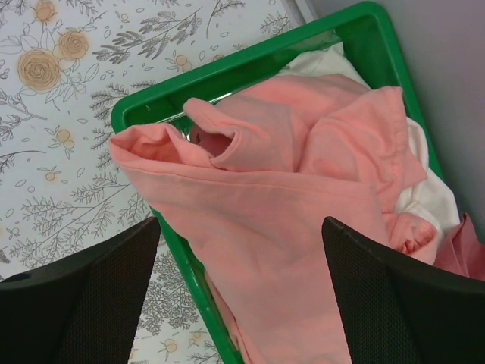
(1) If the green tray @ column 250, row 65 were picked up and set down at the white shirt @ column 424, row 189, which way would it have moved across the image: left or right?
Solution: Right.
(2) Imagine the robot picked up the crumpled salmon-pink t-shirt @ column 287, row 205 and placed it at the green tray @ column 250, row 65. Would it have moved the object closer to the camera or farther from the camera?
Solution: Farther.
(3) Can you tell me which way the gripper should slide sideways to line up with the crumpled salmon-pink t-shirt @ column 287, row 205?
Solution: Right.
